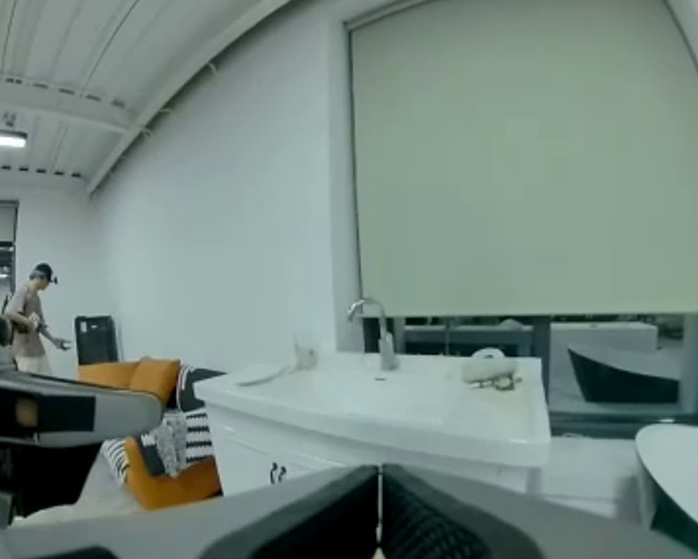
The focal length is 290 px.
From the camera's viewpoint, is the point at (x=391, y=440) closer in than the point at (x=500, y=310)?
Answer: Yes
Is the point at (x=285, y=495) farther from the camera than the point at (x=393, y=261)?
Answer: No
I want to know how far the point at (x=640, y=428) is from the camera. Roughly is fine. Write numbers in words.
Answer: Seventy-seven centimetres
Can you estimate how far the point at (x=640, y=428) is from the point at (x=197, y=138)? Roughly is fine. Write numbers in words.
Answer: Two hundred eighty-nine centimetres
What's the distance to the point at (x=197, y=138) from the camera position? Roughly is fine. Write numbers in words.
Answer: One hundred eighty-four centimetres
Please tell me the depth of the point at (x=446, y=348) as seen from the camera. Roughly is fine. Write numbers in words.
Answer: One hundred sixty-seven centimetres
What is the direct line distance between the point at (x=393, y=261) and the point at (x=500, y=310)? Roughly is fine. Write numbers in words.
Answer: Forty-nine centimetres
